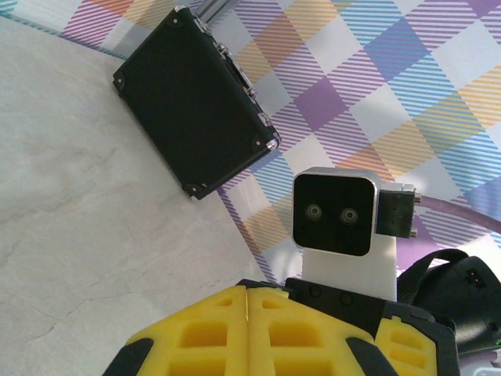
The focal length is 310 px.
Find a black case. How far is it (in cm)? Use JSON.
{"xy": [185, 88], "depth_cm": 54.8}
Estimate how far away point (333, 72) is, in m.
0.652
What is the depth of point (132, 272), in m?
0.423
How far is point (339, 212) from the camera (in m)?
0.154
